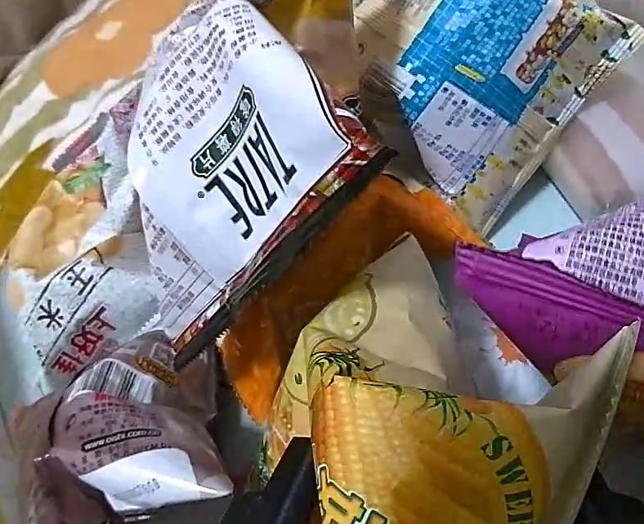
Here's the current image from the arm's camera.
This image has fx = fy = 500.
### Estimate the distance between the camera and the blue-and-white bag @ <480, 69>.
roughly 0.176 meters

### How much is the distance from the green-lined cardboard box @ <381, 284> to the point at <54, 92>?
not in this picture

### Is it more than 0.06 meters from the camera to the point at <197, 87>?
yes

### From the camera's point of view, which is nearer: the point at <493, 305> or the point at <176, 417>?
the point at <493, 305>

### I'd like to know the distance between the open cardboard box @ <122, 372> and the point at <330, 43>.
no open cardboard box visible

### Find the white TATRE chip bag. Give the pixel, then the depth in m.
<227, 150>, 0.121 meters

